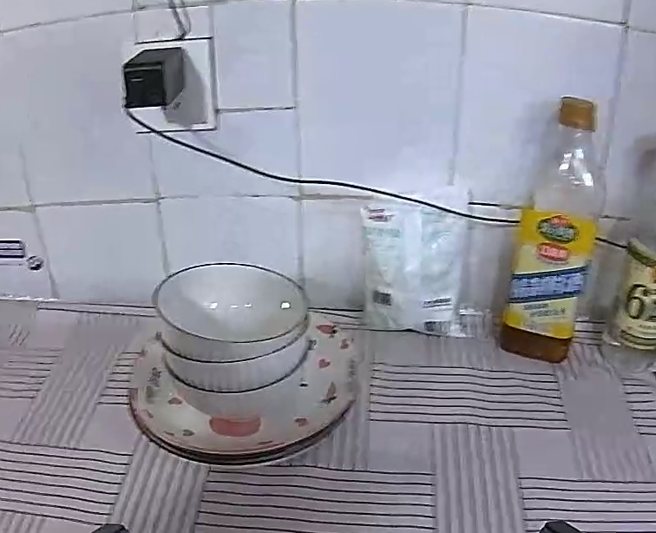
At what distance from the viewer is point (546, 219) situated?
0.568 m

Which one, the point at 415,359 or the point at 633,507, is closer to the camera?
the point at 633,507

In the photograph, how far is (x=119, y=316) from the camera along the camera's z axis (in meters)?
0.715

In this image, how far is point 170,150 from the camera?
0.614 m

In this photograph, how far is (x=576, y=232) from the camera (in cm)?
56.4

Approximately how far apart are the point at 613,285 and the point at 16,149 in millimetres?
633

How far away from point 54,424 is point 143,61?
335 millimetres

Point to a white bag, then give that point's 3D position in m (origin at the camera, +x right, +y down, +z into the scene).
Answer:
(416,269), at (0.084, 0.002, 0.630)

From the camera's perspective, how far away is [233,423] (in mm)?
528

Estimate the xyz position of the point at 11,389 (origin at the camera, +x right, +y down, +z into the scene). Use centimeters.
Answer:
(-32.5, 11.4, 60.8)

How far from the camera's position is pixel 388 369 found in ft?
2.048

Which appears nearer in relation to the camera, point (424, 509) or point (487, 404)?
point (424, 509)

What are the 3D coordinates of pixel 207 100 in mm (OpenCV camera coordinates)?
(-110, -157, 591)

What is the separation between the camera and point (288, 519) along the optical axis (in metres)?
0.456

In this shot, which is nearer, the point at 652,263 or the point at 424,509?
the point at 424,509

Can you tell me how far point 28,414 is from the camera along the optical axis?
572 millimetres

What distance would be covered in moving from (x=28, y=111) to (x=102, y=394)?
0.967 feet

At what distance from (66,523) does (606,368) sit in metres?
0.522
